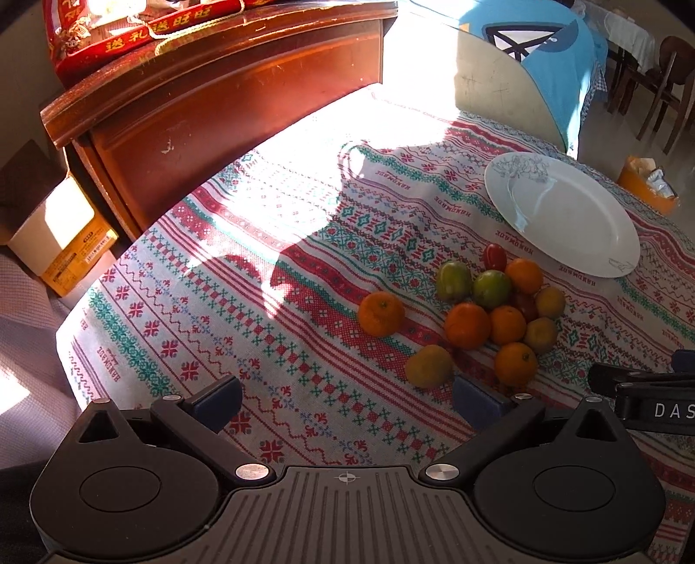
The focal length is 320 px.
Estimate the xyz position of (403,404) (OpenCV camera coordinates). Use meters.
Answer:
(0.035, 0.068, 0.200)

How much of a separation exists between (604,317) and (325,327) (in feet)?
0.781

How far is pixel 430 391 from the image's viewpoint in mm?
203

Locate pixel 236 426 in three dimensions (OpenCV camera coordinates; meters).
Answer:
(-0.073, 0.082, 0.189)

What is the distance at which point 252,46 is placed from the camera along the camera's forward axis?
23.9cm

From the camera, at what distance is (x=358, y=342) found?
0.223 metres

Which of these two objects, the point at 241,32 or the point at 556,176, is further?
the point at 556,176

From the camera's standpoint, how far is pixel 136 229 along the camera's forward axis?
28.5 cm

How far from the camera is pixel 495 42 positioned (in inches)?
11.92

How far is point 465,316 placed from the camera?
0.207m

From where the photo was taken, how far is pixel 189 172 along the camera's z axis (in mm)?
295

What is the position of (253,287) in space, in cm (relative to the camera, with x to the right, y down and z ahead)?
(-7.5, -1.0, 24.9)

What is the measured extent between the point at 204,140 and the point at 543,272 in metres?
0.357

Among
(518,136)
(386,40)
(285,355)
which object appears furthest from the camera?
(386,40)

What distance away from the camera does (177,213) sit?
0.284 metres

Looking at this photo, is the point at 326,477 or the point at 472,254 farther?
the point at 472,254

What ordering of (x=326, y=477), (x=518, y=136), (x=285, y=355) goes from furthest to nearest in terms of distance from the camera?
(x=518, y=136)
(x=285, y=355)
(x=326, y=477)

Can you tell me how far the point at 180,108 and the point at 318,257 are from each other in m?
0.203

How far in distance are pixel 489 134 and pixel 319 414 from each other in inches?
15.98

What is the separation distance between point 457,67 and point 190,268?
17.90 inches

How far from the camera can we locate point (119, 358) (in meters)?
0.210

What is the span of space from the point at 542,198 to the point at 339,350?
28.1 cm

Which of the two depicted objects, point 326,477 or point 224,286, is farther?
point 224,286
